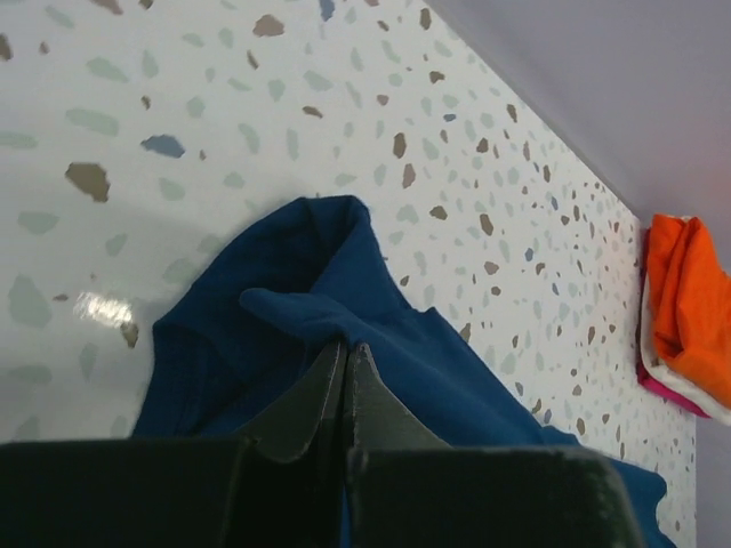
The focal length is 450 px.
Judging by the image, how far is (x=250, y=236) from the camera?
23.8 cm

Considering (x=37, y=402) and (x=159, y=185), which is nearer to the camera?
(x=37, y=402)

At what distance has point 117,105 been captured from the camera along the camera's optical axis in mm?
206

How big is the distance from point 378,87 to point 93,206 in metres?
0.205

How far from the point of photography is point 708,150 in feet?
1.657

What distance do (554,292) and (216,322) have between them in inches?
13.97

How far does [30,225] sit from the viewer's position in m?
0.181

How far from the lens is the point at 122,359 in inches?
7.82

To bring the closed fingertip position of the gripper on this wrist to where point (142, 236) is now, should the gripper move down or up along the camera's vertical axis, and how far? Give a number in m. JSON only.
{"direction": "up", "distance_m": 0.044}

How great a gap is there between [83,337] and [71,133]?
0.090m

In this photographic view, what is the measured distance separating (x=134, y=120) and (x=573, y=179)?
455mm

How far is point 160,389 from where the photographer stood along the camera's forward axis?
0.673ft

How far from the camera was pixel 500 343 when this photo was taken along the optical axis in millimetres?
387

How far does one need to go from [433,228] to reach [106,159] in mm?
219

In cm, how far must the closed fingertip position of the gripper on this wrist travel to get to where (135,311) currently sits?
11.6

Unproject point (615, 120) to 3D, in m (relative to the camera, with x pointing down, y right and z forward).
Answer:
(-0.175, 0.269, 0.489)

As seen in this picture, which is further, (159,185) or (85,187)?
(159,185)

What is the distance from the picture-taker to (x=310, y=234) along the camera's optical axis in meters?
0.253

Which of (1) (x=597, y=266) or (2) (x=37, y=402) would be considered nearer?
(2) (x=37, y=402)

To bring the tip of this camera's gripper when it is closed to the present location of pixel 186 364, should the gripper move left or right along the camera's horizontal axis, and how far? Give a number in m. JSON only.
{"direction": "left", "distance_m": 0.081}

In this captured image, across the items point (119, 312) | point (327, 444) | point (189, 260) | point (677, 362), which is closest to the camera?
point (327, 444)

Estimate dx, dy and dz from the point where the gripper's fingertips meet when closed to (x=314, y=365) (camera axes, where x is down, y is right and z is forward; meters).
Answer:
(-0.001, -0.007, -0.030)

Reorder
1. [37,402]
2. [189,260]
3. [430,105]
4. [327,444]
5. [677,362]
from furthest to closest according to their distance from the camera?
[677,362], [430,105], [189,260], [37,402], [327,444]

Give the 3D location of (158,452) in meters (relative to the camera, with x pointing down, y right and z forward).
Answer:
(0.013, -0.016, 0.033)

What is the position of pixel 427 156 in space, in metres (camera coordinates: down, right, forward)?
(-0.093, 0.042, 0.345)

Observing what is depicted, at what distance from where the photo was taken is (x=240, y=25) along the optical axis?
0.250 metres

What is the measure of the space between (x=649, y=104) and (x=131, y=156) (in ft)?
1.596
